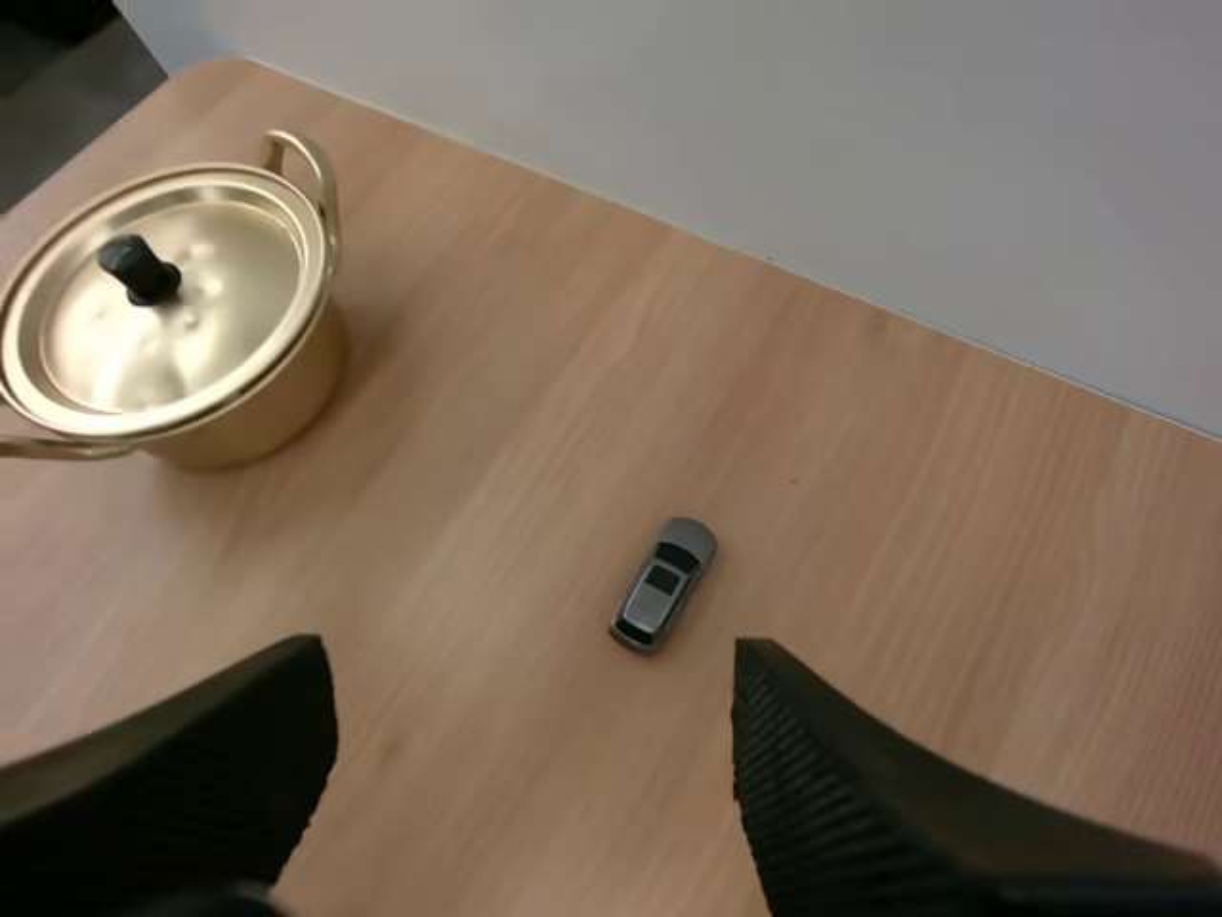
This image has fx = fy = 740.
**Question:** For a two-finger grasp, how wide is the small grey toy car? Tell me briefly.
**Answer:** The estimated width of the small grey toy car is 0.9 inches.

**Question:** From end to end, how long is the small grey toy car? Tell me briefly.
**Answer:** Physically, the small grey toy car is about 2.6 inches in length.

